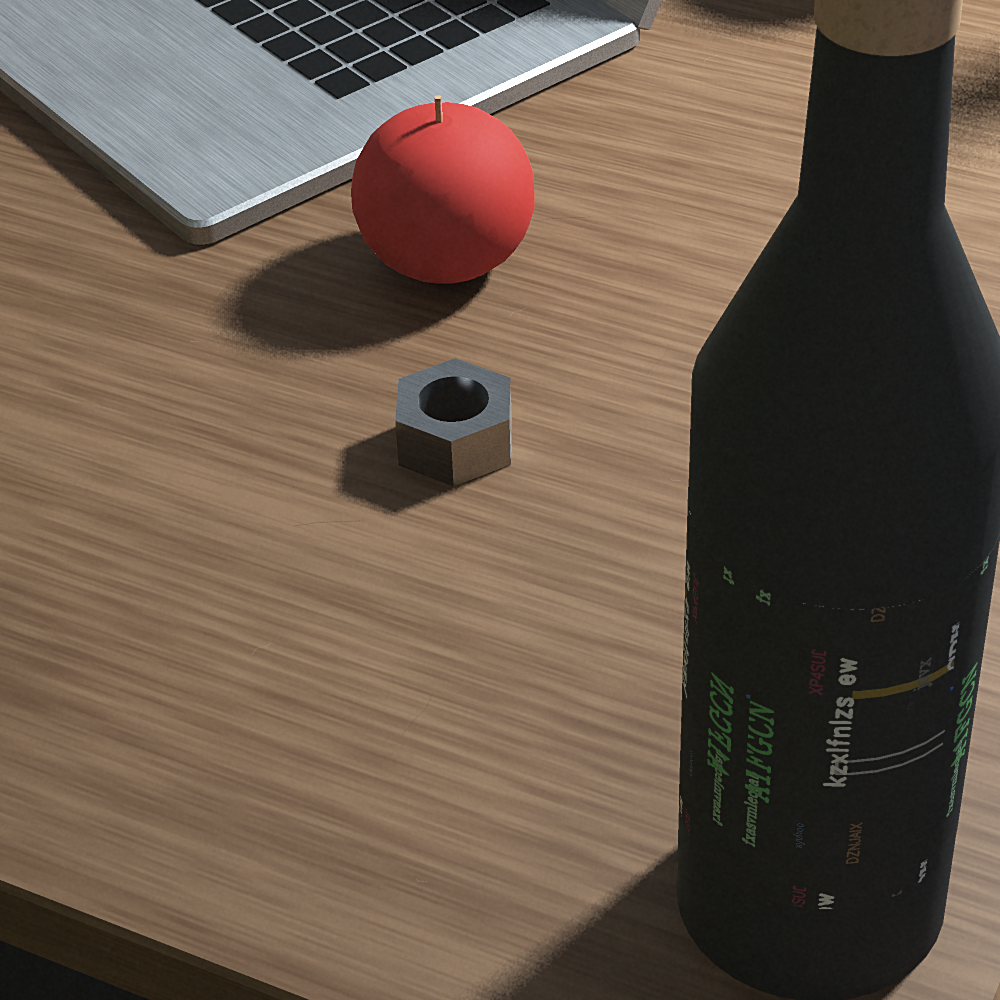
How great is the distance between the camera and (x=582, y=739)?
74.0 cm

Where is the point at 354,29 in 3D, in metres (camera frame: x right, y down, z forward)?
(-0.061, -0.198, 1.026)

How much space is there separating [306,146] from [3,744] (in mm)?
313

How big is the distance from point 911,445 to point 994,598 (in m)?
0.254

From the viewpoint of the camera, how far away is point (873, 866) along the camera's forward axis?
24.76 inches

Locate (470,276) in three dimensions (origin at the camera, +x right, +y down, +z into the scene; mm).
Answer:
(-11, -82, 894)

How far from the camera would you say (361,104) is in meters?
0.983

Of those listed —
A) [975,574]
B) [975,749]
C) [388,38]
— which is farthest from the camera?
[388,38]

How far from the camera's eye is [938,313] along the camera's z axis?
0.532 m

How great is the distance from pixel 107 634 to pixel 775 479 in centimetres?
30.2

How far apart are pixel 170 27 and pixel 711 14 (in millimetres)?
231

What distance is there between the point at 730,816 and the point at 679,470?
0.219 meters

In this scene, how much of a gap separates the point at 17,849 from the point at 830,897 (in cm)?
24.0

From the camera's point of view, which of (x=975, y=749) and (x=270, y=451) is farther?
(x=270, y=451)

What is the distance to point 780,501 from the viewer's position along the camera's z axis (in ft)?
1.805

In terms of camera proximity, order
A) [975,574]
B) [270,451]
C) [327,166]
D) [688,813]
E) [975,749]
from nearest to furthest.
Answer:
[975,574], [688,813], [975,749], [270,451], [327,166]

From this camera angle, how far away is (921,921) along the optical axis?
0.659 m

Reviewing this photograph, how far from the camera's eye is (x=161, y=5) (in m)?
1.045

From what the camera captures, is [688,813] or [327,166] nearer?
[688,813]

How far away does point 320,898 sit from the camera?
2.287 feet

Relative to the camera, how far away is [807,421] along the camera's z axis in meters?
0.539

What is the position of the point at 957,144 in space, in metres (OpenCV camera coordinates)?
(0.182, -0.141, 0.970)
